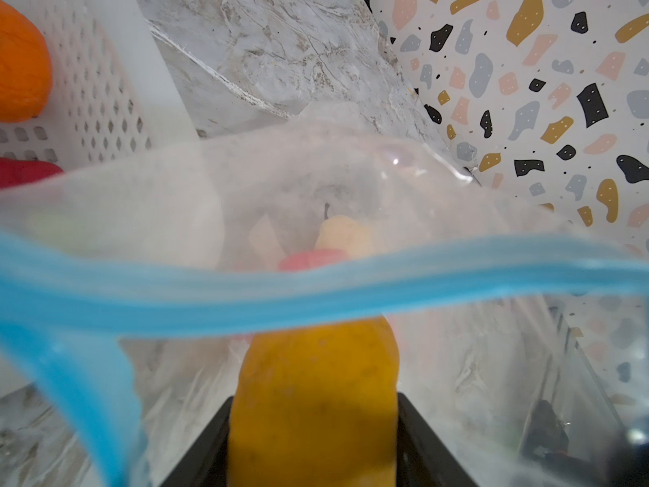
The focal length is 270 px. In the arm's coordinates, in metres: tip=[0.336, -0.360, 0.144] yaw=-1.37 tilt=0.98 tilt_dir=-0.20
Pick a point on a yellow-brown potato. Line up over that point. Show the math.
Yellow-brown potato: at (315, 401)
Going straight down, the gripper lands at: (312, 413)
Offset right in the picture ≈ -0.013 m
Offset up in the picture ≈ 0.005 m
Picture right, in the arm's axes = (cos(yaw), sin(yaw)) = (cos(-1.37), sin(-1.37)) = (0.199, -0.980)
Picture up, in the arm's axes = (-sin(yaw), cos(yaw)) = (0.980, 0.199)
Move = offset right × picture right + offset up × picture up = -0.013 × (0.199, -0.980) + 0.005 × (0.980, 0.199) = (0.002, 0.014) m
New position = tip + move = (0.336, -0.360) + (0.002, 0.014) = (0.338, -0.346) m
Length of the move = √(0.002² + 0.014²) = 0.014 m
Lined up to begin with (within 0.02 m)? 0.014 < 0.02, so yes
